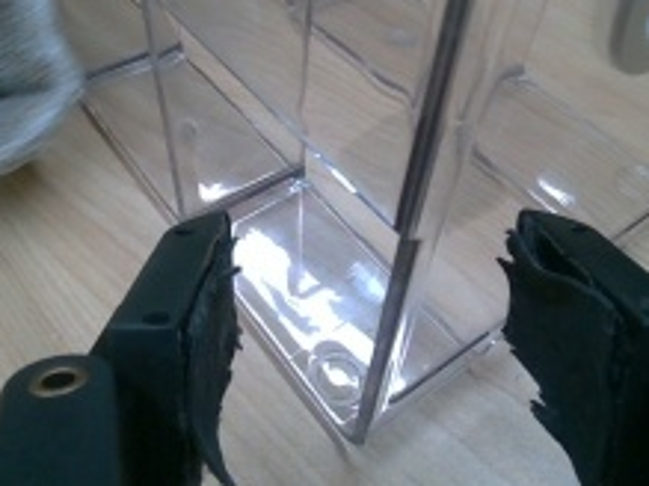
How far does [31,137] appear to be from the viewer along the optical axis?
175 millimetres

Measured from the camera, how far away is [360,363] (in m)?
0.169

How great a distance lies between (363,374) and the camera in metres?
0.167

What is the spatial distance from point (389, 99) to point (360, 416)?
12.5 centimetres

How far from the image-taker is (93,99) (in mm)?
226

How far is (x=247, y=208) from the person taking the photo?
0.198 m

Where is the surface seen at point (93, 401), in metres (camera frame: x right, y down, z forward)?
(-0.022, 0.015, 0.062)

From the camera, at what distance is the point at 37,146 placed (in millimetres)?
177

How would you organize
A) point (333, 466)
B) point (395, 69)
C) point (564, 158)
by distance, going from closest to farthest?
point (333, 466)
point (564, 158)
point (395, 69)

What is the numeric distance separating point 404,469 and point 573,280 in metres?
0.085

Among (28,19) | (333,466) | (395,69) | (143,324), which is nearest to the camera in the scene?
(143,324)

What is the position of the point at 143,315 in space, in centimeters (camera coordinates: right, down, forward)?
(-2.0, 0.8, 7.2)

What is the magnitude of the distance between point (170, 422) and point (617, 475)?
0.171 feet

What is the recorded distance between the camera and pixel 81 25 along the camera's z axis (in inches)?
9.92

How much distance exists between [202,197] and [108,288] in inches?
1.61

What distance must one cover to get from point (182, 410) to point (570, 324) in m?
0.050

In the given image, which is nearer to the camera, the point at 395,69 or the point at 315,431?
the point at 315,431

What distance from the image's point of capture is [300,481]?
15.0cm

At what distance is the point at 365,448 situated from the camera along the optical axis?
155 mm

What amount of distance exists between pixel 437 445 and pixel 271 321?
2.08 inches

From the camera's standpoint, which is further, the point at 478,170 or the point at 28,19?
the point at 478,170

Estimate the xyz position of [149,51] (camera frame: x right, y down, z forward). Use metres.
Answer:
(-0.067, -0.073, 0.242)

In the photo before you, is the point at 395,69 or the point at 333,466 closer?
the point at 333,466
